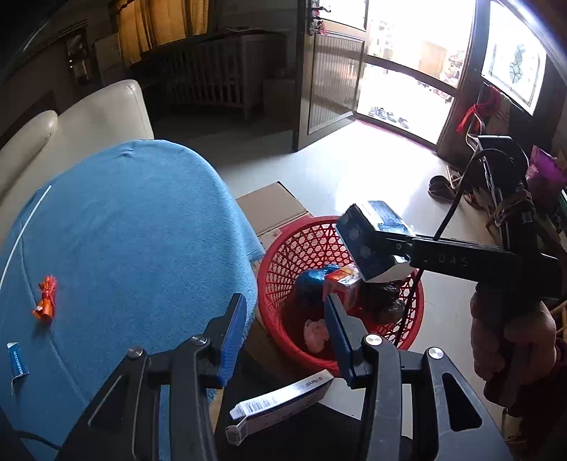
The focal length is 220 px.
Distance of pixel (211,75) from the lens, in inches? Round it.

Looks like 55 in.

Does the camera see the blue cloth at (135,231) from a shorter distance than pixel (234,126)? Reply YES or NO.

YES

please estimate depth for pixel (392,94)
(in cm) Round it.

188 cm.

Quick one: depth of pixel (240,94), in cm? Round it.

I'd estimate 148 cm.

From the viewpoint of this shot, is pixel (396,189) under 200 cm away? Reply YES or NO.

YES

